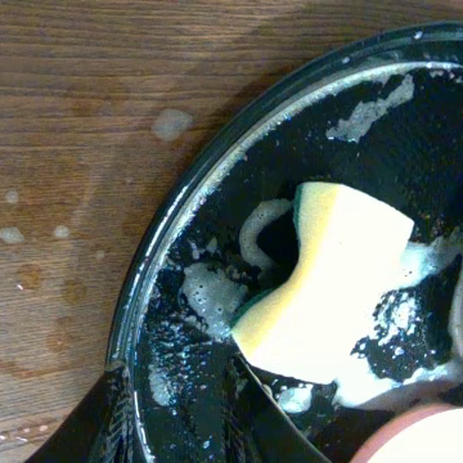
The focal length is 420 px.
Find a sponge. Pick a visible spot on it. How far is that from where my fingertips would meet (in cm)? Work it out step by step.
Where the fingertips would meet: at (175, 380), depth ≈ 9.5 cm
Sponge: at (300, 327), depth ≈ 19.4 cm
Ahead = object depth - fingertip depth = 19.4 - 9.5 = 9.9 cm
Right of the fingertips ≈ 5.7 cm
Down from the fingertips ≈ 1.0 cm
Straight-line distance = √(ahead² + right² + down²) = √(9.9² + 5.7² + 1.0²) = 11.5 cm
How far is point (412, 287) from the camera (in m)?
0.25
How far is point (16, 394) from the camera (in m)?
0.21
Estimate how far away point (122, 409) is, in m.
0.09
